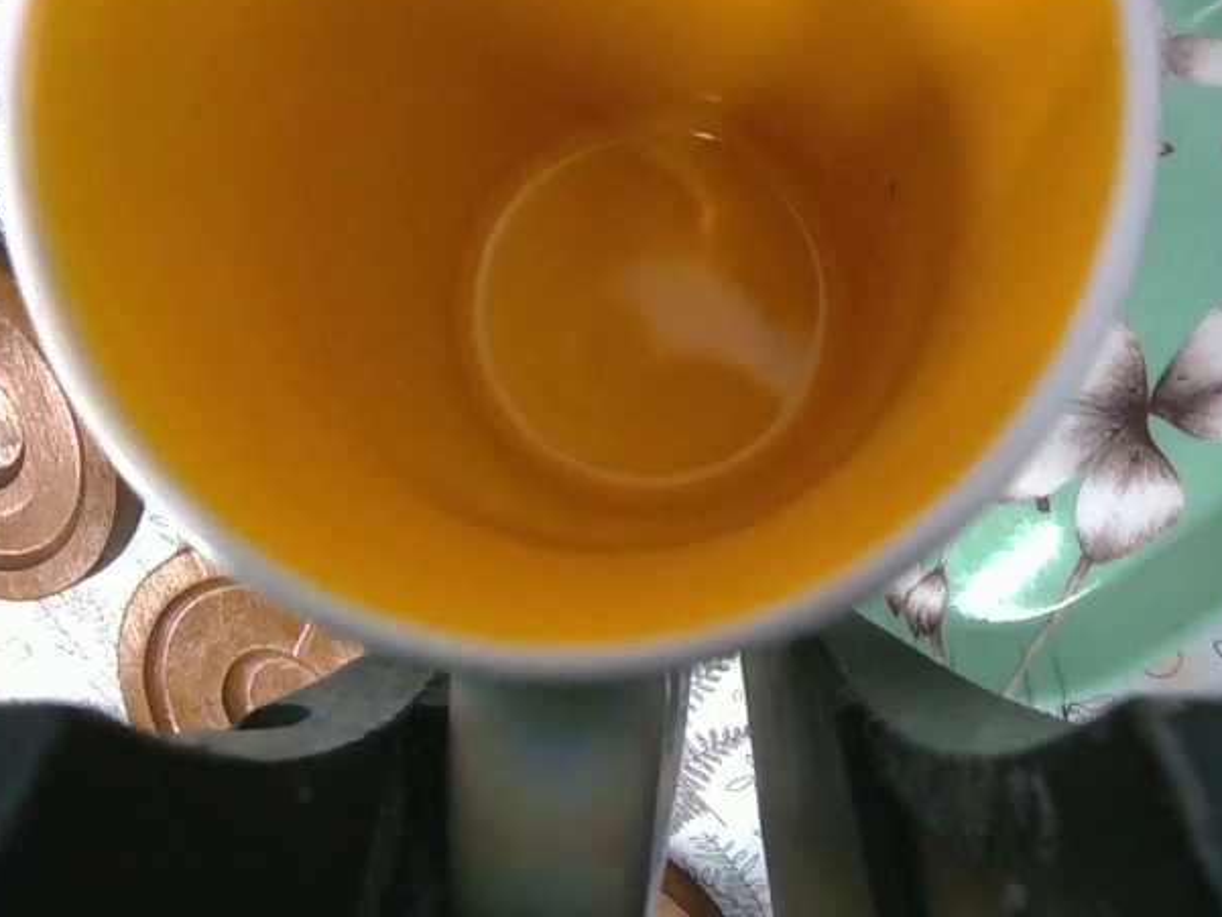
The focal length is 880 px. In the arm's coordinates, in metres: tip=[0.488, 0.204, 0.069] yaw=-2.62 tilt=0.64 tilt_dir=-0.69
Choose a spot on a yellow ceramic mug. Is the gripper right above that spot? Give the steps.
Yellow ceramic mug: at (572, 257)
Spot straight below the gripper: (709, 453)
Gap right in the image ≈ -0.017 m
Gap up in the image ≈ 0.047 m
Image right, in the arm's axes = (cos(yaw), sin(yaw)) = (cos(-2.62), sin(-2.62)) = (-0.867, -0.498)
Image up, in the arm's axes = (-sin(yaw), cos(yaw)) = (0.498, -0.867)
Move = gap right · image right + gap up · image up = -0.017 · (-0.867, -0.498) + 0.047 · (0.498, -0.867) = (0.038, -0.032) m
New position = tip + move = (0.488, 0.204) + (0.038, -0.032) = (0.526, 0.172) m
Length of the move = √(0.038² + (-0.032)²) = 0.050 m
Lined up (within 0.02 m)? 0.050 ≥ 0.02, so no
